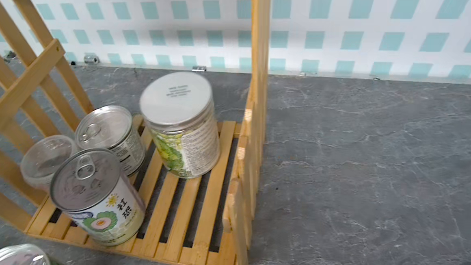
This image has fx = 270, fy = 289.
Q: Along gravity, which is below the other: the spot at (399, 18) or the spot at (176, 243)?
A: The spot at (176, 243)
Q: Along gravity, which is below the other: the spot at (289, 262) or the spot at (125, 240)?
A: The spot at (289, 262)
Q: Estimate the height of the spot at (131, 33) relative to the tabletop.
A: 0.046 m
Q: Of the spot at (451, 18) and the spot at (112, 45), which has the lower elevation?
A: The spot at (112, 45)
